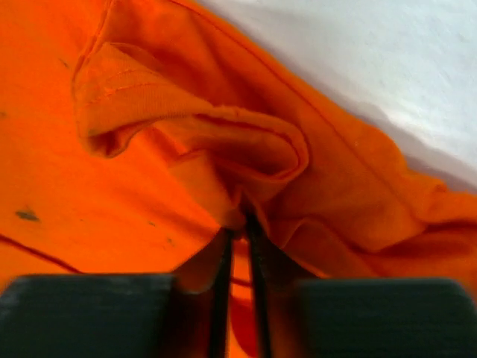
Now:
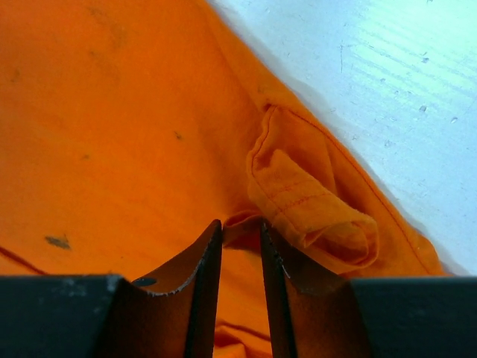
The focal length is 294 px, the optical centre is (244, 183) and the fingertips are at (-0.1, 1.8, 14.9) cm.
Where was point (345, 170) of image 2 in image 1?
[231, 52]
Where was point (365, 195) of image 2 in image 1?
[266, 80]
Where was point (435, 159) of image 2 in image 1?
out of view
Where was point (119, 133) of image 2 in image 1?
[16, 78]
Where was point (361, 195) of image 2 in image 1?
[262, 81]
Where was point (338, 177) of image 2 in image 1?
[225, 63]
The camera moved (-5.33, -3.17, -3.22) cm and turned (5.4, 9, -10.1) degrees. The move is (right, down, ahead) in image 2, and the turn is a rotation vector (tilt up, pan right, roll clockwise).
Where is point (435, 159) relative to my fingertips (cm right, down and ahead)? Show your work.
In image 1: out of view, so can't triangulate
Depth ≈ 13.0 cm
Right of the camera ≈ 8.6 cm
Down from the camera ≈ -1.1 cm
Offset = (right, down, depth) - fingertips = (8.6, -1.1, 13.0) - (-0.1, 1.8, 14.9) = (8.7, -2.9, -1.9) cm
Between the fingers? no
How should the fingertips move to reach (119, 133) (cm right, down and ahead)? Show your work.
In image 1: (16, 78)
Lens distortion: small
With the camera's turn undone = (16, 78) rotated by (-5.4, -9, 10.1) degrees = (-34, 50)
Disparity in x = -34 - 119 = -153 px
Pixels from centre = -34 - 244 = -278 px
Depth = (focal length * move right - pixels from centre * move ahead) / disparity = (294 * (-5.33) - (-278) * (-3.22)) / (-153) = (-1567.02 - 895.16) / (-153) = -2462.18 / (-153) = 16.1 cm
Right of the camera = (x - centre x) * depth / focal length = (119 - 244) * 16.1 / 294 = -6.8 cm
Down from the camera = (y - centre y) * depth / focal length = (133 - 183) * 16.1 / 294 = -2.7 cm
Offset = (right, down, depth) - fingertips = (-6.8, -2.7, 16.1) - (-0.1, 1.8, 14.9) = (-6.7, -4.5, 1.2) cm
Between the fingers? no
